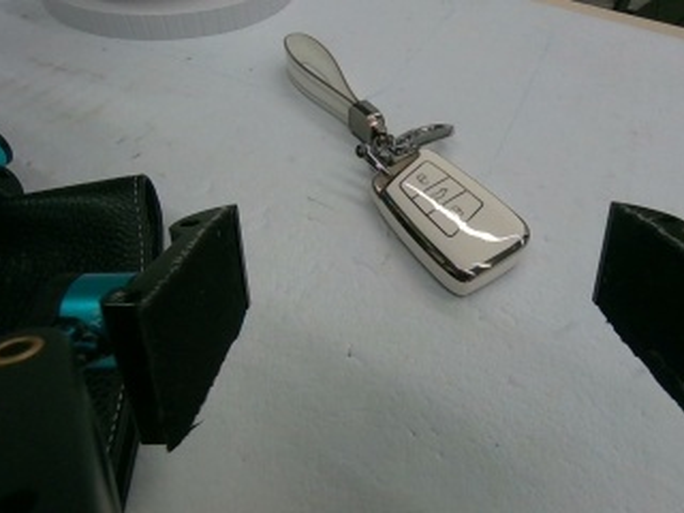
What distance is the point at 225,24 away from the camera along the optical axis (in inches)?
11.51

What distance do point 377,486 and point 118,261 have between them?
104 mm

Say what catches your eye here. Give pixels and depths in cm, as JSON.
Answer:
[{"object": "glossy white car key fob", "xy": [449, 221], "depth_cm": 17.1}]

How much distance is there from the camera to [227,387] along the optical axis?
147mm

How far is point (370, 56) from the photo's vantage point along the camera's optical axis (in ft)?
0.909

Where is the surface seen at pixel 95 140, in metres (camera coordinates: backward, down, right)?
(-0.226, -0.054, -0.114)

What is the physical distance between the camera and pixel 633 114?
0.240 metres

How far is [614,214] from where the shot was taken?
9.2cm

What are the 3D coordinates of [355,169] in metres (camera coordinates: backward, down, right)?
(-0.211, -0.039, 0.007)

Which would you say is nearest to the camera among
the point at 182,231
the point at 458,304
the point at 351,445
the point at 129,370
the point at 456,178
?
the point at 129,370

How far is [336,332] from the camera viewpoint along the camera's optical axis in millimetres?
158

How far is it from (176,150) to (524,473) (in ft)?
0.631

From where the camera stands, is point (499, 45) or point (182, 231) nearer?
point (182, 231)

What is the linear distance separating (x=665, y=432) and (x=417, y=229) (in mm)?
103

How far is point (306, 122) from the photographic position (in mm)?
234

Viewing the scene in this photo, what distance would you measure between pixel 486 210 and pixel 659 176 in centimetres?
10.5

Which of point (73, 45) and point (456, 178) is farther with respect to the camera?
point (73, 45)

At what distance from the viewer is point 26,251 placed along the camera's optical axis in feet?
0.518
